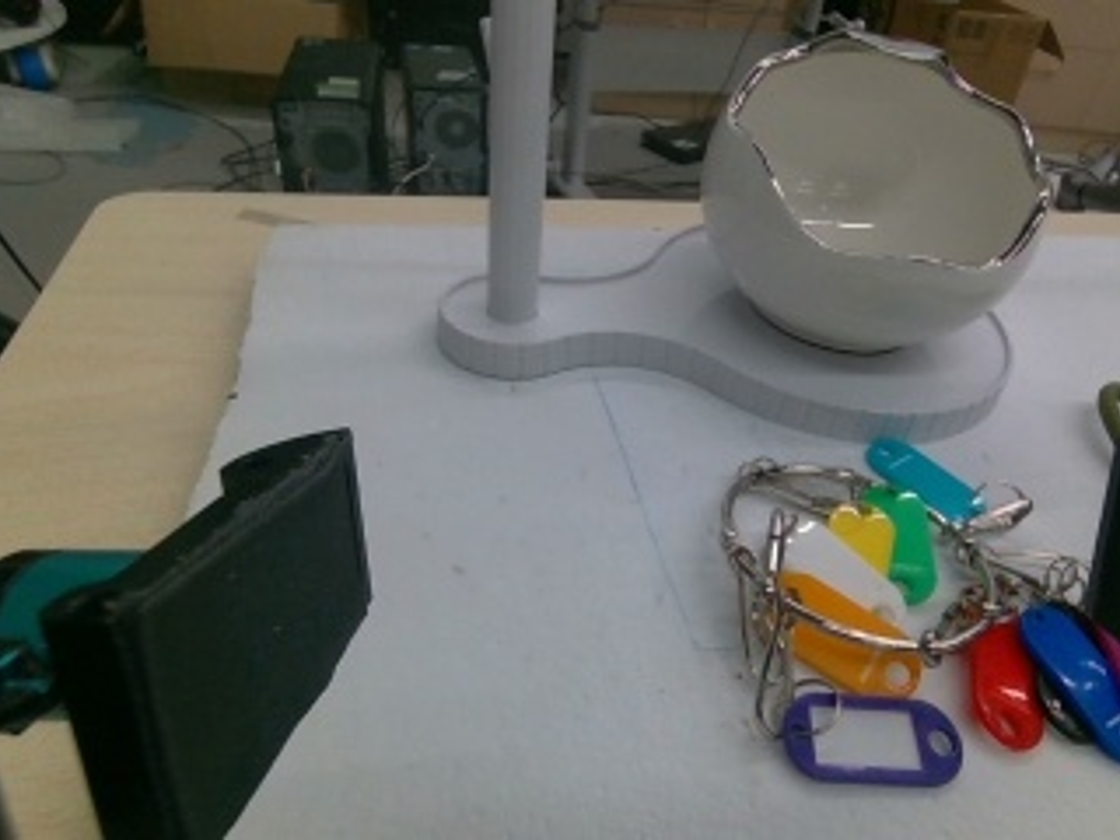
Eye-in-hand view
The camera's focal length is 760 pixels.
The width across the white egg-shaped bowl works out to 12.9 centimetres.
The distance between the lens and the white egg-shaped bowl is 35.5 centimetres.
